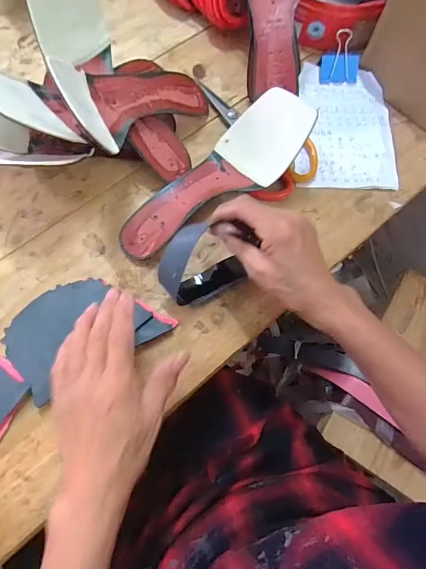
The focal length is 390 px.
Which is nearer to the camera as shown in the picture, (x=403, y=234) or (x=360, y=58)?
(x=360, y=58)

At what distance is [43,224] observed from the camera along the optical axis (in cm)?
43.5

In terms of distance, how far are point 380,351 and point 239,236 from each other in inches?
6.13

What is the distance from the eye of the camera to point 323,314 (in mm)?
329

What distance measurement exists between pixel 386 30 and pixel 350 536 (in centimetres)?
53.9

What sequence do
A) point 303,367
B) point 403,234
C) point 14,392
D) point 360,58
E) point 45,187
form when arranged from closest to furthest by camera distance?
point 14,392 → point 45,187 → point 360,58 → point 303,367 → point 403,234

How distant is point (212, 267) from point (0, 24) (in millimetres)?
444

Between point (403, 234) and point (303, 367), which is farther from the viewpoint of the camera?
point (403, 234)

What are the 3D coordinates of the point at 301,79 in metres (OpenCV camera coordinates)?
(0.117, -0.272, 0.514)

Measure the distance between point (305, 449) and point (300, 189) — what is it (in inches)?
12.47

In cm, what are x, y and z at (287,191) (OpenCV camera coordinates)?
(9.0, -11.2, 46.6)

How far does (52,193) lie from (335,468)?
18.34 inches

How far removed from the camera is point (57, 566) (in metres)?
0.256

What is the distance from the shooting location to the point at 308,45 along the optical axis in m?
0.544

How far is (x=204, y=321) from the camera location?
1.353ft

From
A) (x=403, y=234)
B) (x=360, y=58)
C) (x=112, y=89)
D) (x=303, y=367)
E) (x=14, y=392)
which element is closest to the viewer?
(x=14, y=392)

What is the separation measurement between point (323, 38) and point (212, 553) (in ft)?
2.079

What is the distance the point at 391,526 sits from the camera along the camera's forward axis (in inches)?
9.20

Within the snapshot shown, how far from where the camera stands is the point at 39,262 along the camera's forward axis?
42.0cm

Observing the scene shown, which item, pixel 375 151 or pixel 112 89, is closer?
pixel 112 89

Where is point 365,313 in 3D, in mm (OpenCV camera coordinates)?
(135, 26, 343)

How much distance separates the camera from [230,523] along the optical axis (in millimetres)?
373

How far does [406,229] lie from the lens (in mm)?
949
